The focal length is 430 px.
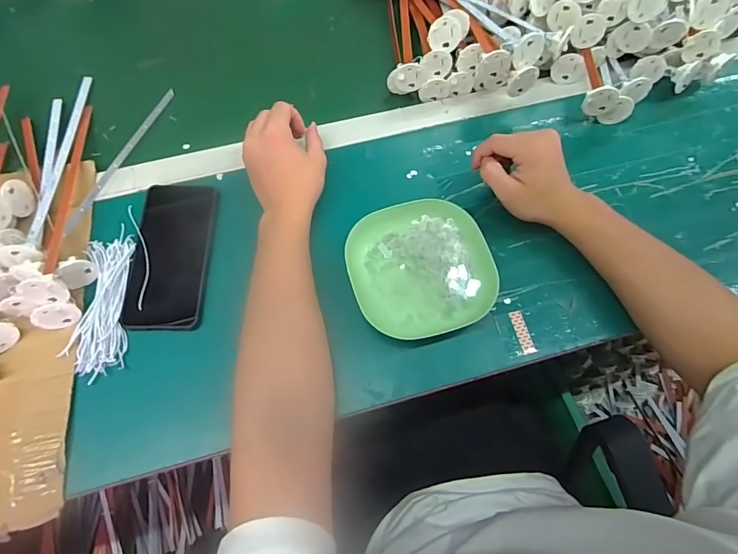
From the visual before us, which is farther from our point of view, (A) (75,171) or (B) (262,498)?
(A) (75,171)

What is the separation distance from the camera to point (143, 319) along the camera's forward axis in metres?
0.422

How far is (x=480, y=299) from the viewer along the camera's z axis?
42.9 centimetres

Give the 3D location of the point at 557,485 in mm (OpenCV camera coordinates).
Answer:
(241, 265, 545)

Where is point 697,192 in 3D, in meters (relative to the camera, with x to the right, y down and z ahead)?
(0.376, -0.097, 0.489)

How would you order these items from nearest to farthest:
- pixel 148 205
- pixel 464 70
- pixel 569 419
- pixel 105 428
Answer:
pixel 105 428
pixel 148 205
pixel 464 70
pixel 569 419

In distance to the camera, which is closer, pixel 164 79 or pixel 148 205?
pixel 148 205

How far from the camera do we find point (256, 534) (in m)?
0.277

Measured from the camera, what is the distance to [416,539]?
0.482m

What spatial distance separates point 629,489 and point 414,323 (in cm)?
34.5

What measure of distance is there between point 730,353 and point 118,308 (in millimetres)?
568

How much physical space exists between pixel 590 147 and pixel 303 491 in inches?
19.68

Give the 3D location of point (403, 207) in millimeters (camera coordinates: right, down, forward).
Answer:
(38, -76, 467)

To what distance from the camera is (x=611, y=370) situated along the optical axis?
0.846 meters

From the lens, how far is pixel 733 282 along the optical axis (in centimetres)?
44.7

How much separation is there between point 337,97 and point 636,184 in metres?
0.383

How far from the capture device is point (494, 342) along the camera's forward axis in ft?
1.389

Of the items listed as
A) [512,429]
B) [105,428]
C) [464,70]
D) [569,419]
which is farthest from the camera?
[569,419]

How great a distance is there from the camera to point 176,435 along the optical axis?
0.390 m

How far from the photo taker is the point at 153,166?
50.6cm

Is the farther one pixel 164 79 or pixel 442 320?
pixel 164 79

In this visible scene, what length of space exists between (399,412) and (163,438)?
1.170 ft

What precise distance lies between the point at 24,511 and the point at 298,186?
0.367 m
